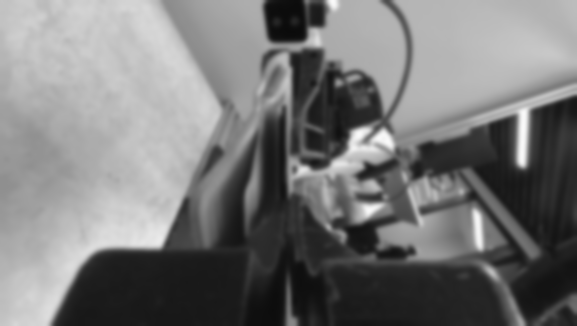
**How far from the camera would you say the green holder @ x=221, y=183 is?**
about 9.5 centimetres

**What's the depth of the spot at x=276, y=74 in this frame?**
about 15.0 centimetres

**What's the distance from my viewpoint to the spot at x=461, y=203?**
about 426.2 centimetres

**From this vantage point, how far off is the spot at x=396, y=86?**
about 75.9 centimetres

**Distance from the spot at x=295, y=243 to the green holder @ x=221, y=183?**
about 3.0 centimetres

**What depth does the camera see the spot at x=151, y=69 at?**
about 48.8 centimetres

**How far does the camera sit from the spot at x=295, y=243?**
about 9.1 centimetres

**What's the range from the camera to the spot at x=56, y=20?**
about 33.6 centimetres

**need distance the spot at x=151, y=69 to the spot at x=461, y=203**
about 473.8 centimetres

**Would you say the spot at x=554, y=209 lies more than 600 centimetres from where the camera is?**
no

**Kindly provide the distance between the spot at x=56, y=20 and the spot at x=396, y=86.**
about 69.0 centimetres

